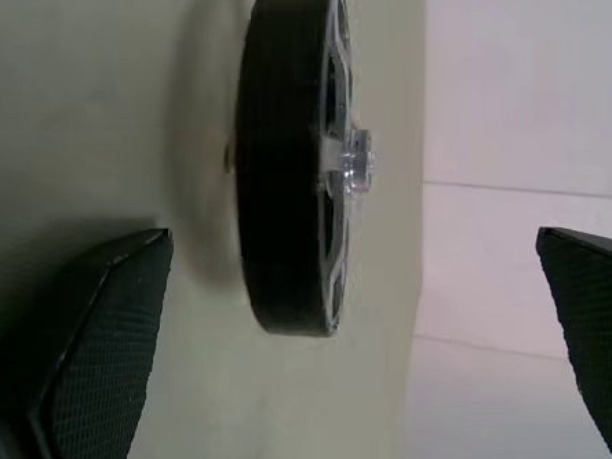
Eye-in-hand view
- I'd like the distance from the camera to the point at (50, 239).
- 8.1 cm.
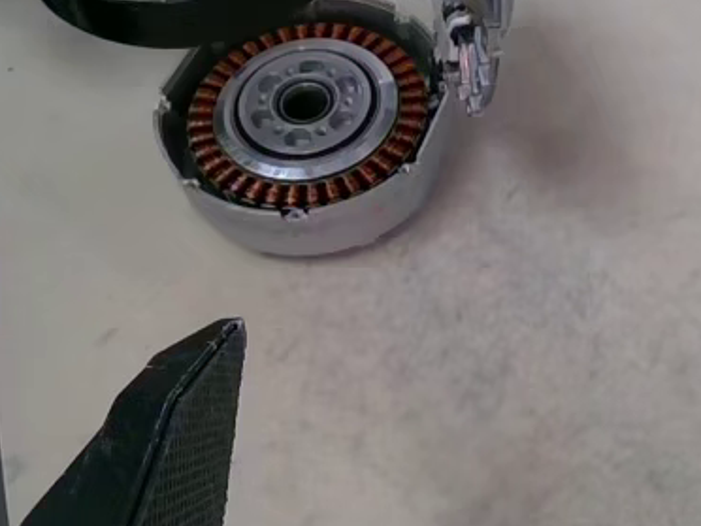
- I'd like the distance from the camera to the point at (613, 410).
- 18.8 cm.
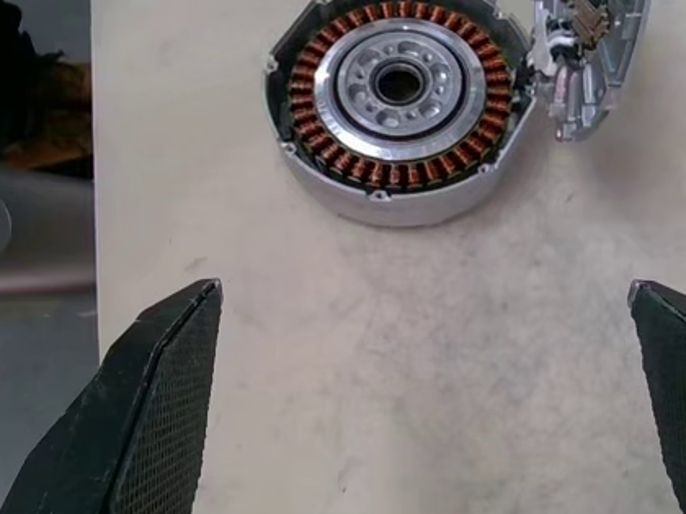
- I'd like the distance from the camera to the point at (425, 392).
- 19.2 cm.
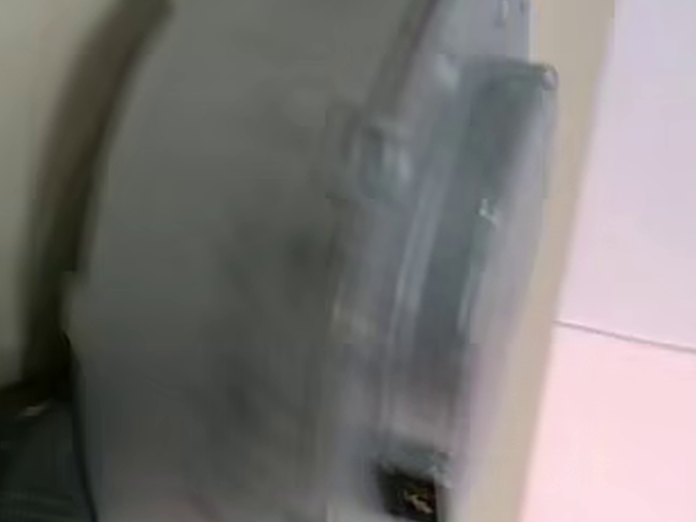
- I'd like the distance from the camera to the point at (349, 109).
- 8.0 cm.
